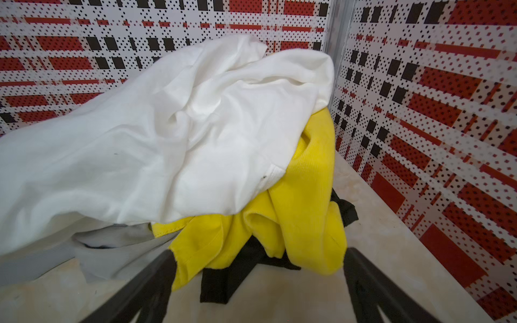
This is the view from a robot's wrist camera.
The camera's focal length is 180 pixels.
In the gripper frame, the vertical correction needed to align with the white cloth at (175, 147) is 3 centimeters up.
In the gripper frame, the vertical correction needed to align with the black cloth at (221, 281) is 10 centimeters down.
The approach depth from the fingertips to the yellow cloth at (291, 218) is about 5 centimeters.
From the end effector fingertips to the grey cloth at (114, 250) it is 18 centimeters.
Depth-wise, along the approach, the black cloth at (221, 281) lies in front of the fingers by 5 centimeters.
Measured along the approach axis, the fingertips are short of the white cloth at (175, 147) by 7 centimeters.
To line up with the black cloth at (221, 281), the gripper must shift left.
